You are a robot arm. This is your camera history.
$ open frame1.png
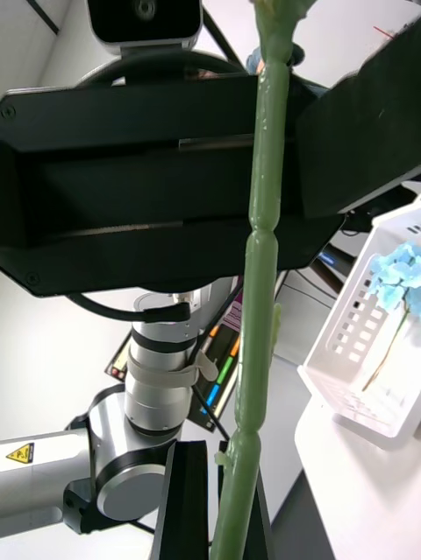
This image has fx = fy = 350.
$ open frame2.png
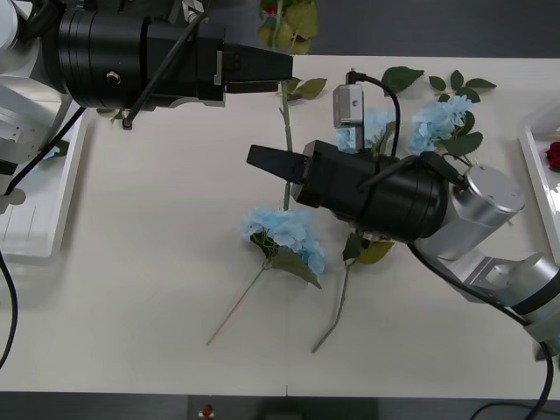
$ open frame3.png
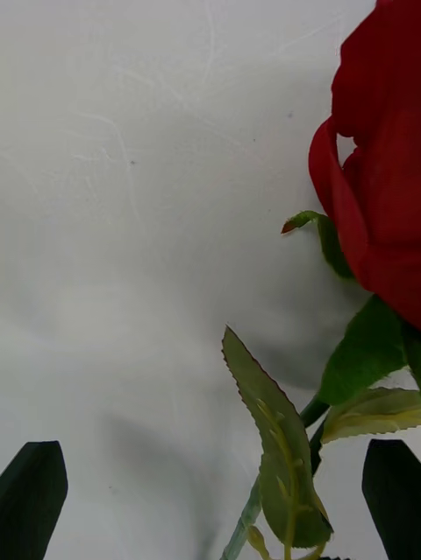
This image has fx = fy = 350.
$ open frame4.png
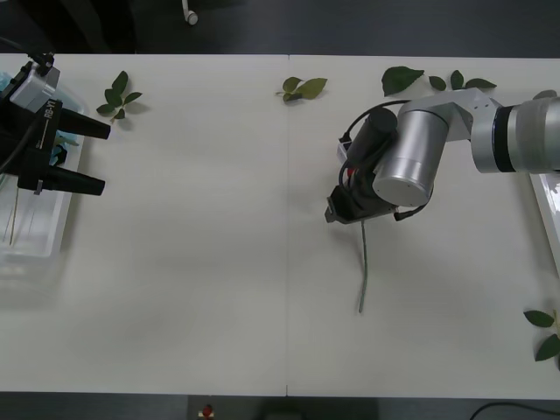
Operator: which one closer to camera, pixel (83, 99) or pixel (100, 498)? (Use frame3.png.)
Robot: pixel (83, 99)
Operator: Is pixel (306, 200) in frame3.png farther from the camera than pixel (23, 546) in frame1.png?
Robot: nope
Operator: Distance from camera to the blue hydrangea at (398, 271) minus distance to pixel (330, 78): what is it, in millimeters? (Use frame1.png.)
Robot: -1620 mm
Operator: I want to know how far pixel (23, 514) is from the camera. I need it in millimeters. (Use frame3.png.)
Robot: 76 mm
